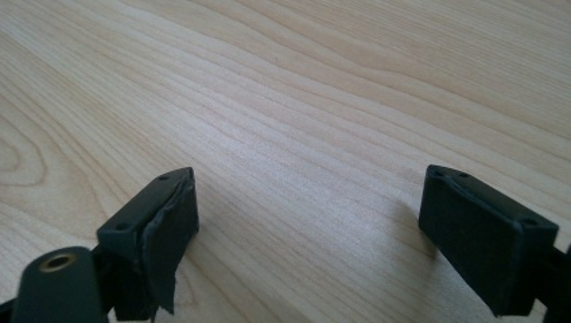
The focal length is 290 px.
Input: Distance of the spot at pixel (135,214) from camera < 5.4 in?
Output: yes
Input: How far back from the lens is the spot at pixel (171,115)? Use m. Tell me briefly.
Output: The depth of the spot at pixel (171,115) is 0.126 m.
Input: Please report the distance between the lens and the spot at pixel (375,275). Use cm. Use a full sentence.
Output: The distance from the camera to the spot at pixel (375,275) is 9.8 cm.
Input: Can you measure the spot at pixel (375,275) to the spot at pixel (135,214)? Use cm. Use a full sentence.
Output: The direct distance between the spot at pixel (375,275) and the spot at pixel (135,214) works out to 7.7 cm.
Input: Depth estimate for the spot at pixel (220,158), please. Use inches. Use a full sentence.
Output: The spot at pixel (220,158) is at a depth of 4.6 in.
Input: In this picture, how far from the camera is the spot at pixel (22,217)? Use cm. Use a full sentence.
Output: In camera coordinates, the spot at pixel (22,217) has a depth of 10.6 cm.
